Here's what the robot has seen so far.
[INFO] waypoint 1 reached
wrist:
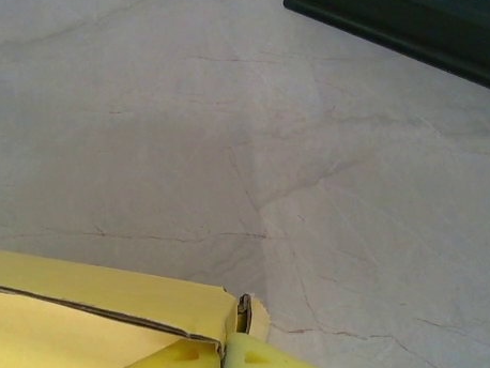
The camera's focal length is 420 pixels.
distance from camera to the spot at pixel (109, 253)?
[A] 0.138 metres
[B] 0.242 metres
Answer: B
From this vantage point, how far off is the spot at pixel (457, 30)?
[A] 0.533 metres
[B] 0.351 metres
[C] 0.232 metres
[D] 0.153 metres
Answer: C
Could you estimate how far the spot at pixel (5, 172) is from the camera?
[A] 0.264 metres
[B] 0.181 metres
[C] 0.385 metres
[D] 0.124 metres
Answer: A
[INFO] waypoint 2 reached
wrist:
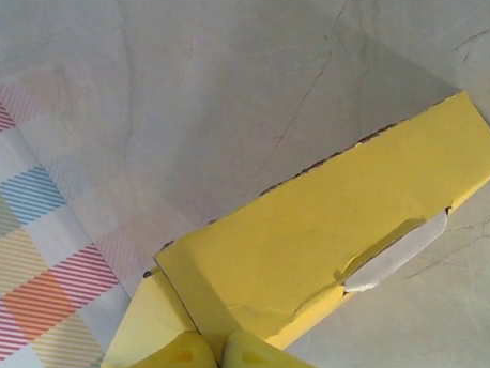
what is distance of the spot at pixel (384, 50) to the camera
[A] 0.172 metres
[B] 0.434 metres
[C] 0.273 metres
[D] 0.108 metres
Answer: A
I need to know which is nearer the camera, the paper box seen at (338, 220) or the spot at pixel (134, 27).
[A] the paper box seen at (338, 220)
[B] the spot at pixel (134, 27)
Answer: A
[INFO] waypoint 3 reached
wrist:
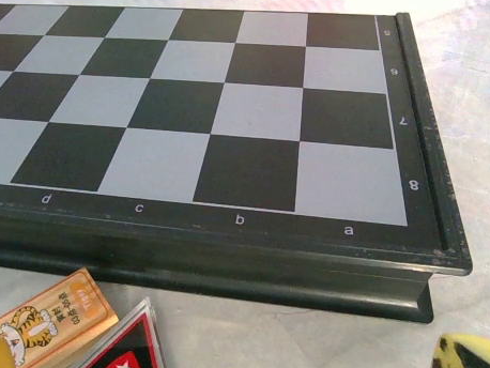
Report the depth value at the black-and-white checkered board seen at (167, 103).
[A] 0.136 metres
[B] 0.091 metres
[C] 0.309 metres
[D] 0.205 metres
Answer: D
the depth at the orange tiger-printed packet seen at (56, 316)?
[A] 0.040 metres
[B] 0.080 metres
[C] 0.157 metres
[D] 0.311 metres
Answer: C
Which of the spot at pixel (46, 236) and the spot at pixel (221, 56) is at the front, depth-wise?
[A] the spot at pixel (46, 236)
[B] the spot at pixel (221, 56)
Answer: A
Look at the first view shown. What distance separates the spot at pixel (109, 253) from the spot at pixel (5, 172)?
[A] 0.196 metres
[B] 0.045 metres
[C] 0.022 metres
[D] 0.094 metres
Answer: D
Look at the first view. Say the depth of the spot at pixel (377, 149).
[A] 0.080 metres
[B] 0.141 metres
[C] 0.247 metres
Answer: C
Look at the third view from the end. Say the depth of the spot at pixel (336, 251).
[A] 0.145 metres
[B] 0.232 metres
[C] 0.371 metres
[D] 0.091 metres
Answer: B
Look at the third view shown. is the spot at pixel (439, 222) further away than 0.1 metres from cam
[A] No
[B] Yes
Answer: B
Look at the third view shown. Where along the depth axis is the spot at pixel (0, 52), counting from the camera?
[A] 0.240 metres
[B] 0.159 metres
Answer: A
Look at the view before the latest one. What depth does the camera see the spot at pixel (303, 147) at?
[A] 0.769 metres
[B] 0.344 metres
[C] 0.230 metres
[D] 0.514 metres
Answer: C
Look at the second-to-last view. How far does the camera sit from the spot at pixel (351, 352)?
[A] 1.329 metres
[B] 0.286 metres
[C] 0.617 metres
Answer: B
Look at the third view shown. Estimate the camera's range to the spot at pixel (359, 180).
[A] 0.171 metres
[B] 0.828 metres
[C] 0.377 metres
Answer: A
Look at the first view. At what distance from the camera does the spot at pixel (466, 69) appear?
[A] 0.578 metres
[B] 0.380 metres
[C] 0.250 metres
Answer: C
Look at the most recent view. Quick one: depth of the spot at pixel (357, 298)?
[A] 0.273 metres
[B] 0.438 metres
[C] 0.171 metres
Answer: C
